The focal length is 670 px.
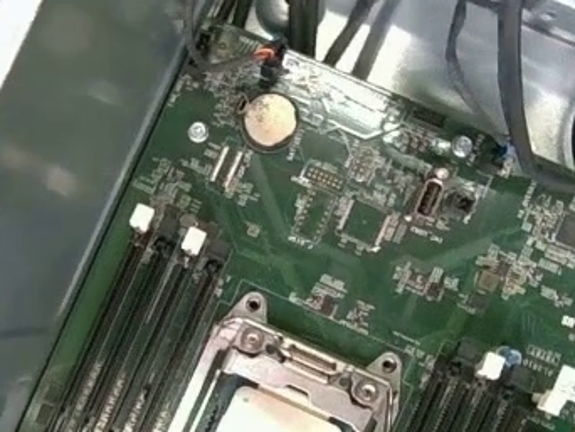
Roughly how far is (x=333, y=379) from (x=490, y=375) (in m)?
0.055

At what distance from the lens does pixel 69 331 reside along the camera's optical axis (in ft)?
0.806

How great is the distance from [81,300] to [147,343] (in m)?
0.031

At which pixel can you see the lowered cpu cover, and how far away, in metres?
(303,363), 0.245 metres

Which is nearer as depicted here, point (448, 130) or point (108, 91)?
point (108, 91)

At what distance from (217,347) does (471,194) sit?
0.369 feet

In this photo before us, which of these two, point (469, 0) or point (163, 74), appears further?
point (469, 0)

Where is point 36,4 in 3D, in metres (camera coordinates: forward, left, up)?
(0.109, 0.042, 0.035)

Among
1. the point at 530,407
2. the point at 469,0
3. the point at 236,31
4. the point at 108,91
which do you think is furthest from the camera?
the point at 469,0

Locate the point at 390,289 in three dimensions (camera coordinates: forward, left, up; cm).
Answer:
(25.7, -3.9, -2.8)

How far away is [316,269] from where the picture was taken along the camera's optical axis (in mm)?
256

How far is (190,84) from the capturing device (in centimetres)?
26.1

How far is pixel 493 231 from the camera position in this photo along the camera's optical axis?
0.262 meters

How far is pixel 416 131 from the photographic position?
0.870 ft

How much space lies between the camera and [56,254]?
0.688 ft

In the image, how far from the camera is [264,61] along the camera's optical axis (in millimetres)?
250

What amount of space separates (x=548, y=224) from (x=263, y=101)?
11.8 cm

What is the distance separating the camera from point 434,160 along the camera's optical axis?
0.264 metres
